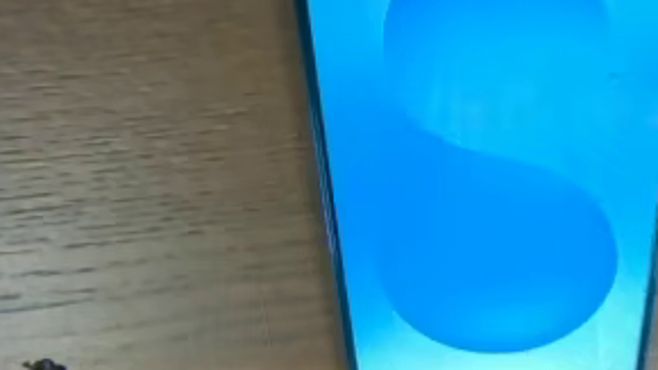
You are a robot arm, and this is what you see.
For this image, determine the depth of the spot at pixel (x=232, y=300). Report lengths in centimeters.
Approximately 19.4 centimeters.
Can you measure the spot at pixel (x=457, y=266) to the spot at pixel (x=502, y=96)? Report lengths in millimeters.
Around 44 millimeters.
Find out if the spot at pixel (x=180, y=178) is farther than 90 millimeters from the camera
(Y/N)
Y
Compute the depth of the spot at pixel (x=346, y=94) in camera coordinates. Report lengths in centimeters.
Approximately 15.1 centimeters.
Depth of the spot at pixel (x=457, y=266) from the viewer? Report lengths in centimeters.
Estimated at 16.8 centimeters.
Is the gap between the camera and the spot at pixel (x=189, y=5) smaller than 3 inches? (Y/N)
N
